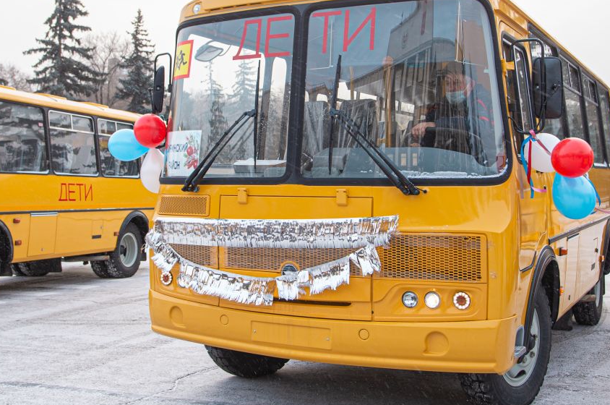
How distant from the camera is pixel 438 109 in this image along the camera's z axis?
470 cm

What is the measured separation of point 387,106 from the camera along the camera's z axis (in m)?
4.77

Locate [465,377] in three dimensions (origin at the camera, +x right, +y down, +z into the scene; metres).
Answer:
(1.01, 1.11, 5.06)

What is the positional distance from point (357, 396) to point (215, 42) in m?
2.74

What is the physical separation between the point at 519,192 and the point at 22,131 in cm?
846

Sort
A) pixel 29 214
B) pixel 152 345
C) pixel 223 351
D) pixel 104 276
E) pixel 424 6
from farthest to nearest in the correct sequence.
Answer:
pixel 104 276
pixel 29 214
pixel 152 345
pixel 223 351
pixel 424 6

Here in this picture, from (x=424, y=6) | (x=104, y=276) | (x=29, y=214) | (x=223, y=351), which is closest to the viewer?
(x=424, y=6)

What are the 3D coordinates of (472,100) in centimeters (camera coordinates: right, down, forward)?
(99, -61, 469)

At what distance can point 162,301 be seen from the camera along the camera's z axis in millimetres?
5438

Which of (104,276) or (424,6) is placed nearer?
(424,6)

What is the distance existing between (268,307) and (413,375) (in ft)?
6.67

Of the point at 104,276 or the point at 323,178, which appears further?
the point at 104,276

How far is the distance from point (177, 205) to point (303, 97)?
1.20 metres

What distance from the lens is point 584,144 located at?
5.20m

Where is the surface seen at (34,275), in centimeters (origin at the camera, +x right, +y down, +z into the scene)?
(-488, 132, 1395)

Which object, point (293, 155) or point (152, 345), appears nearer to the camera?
point (293, 155)

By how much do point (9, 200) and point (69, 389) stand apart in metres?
5.64

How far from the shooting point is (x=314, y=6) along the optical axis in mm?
5073

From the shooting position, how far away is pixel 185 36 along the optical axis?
5.65 meters

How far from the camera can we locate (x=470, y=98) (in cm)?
469

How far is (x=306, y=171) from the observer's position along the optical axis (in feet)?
16.1

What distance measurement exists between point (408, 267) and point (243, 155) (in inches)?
52.6

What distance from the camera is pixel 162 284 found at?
548 centimetres
